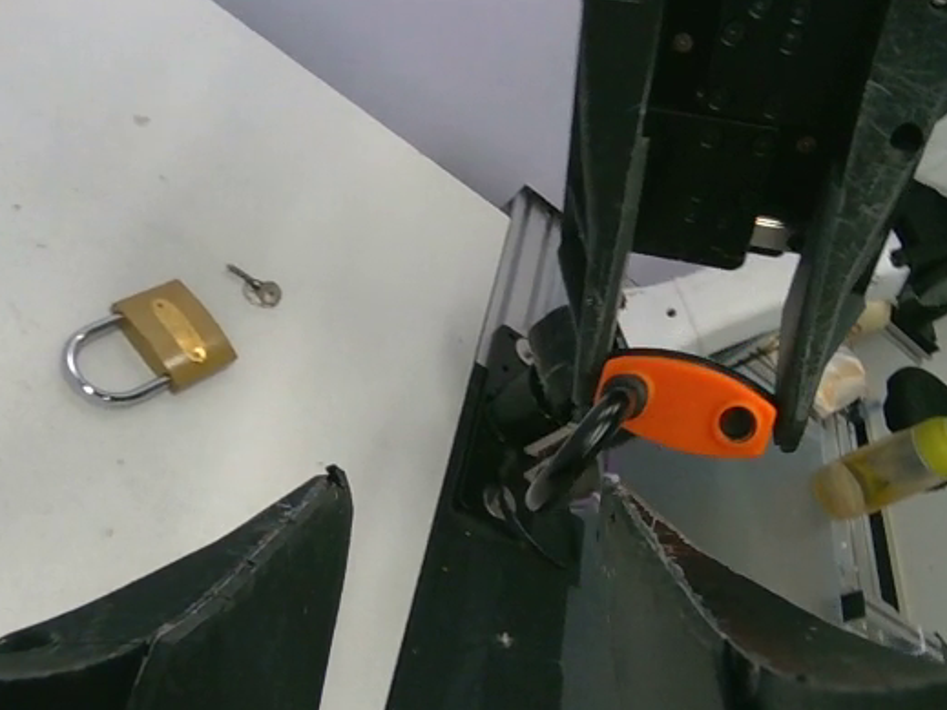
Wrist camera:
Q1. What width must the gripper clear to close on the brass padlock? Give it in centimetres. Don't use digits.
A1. six centimetres

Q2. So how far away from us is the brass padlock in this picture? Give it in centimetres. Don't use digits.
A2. fifty centimetres

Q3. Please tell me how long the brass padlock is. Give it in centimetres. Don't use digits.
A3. nine centimetres

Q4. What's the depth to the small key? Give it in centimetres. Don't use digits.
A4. fifty-eight centimetres

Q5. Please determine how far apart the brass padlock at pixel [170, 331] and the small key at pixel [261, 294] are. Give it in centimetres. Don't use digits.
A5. nine centimetres

